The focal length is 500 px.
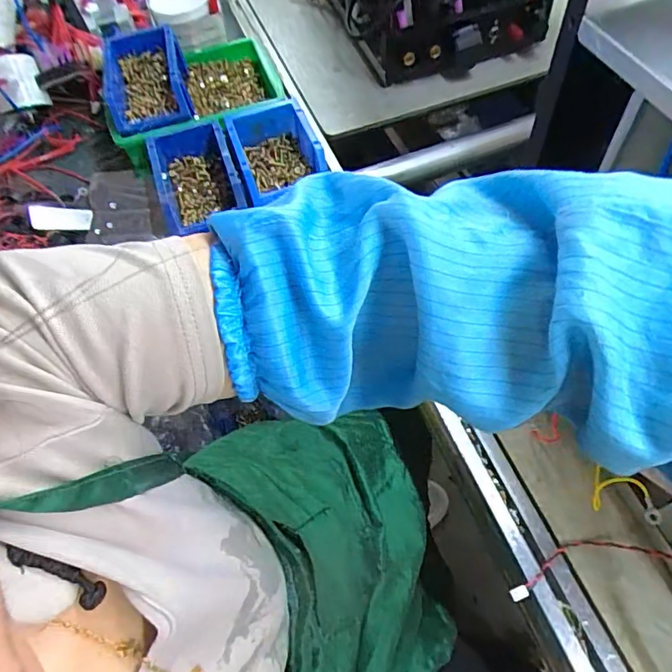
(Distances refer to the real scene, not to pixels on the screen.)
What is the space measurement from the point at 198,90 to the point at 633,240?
766 mm

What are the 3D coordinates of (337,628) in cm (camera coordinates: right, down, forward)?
(0.1, 26.5, 45.8)

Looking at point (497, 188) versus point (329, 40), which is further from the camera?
point (329, 40)

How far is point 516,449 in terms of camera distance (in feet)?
1.721

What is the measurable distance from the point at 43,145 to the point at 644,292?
34.11 inches

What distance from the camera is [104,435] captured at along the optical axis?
21.6 cm

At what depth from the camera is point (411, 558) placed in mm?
571

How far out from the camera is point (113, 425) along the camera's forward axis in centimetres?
22.2

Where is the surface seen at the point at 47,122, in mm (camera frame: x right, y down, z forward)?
(-463, -342, 810)

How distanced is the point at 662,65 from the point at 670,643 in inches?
17.58

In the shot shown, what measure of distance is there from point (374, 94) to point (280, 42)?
0.306 metres

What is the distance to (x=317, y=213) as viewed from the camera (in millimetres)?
230

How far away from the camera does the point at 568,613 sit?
0.446 meters

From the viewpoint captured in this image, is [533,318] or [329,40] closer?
[533,318]

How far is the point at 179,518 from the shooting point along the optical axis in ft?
0.784

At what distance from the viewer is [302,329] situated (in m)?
0.221

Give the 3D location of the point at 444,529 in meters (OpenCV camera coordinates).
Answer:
(0.220, 0.393, 1.024)

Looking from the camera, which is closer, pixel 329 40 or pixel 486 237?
pixel 486 237

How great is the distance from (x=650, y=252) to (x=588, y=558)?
39.7 centimetres

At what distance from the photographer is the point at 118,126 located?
68.7cm

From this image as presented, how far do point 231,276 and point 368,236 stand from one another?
6.2 cm

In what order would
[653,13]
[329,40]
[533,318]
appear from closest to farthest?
[533,318] < [653,13] < [329,40]

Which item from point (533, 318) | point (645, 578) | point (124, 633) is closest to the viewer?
point (533, 318)
